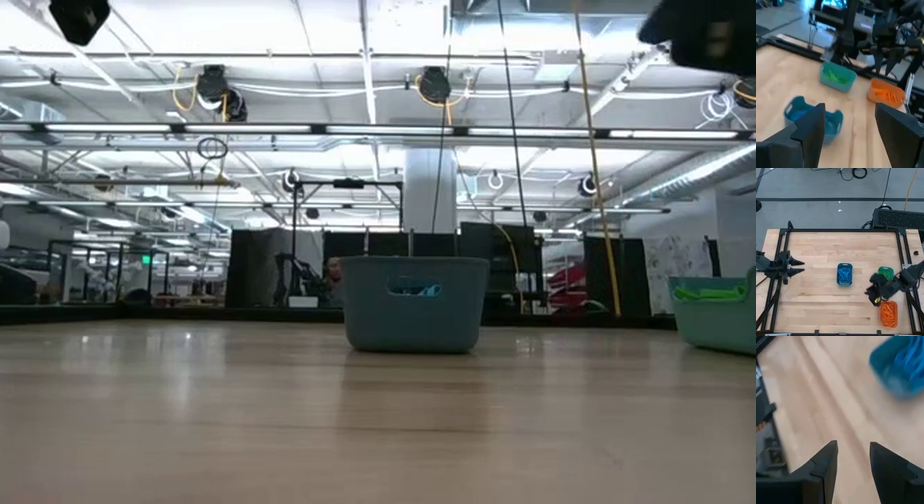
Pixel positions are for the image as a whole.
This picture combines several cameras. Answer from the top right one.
Right now, the baskets @ (x=834, y=123) is 0.37 m from the gripper tips.
To reach the blue basket @ (x=795, y=109), the hand has to go left.
Looking down the gripper's axis, the fingertips are behind the blue basket @ (x=795, y=109) by 0.30 m.
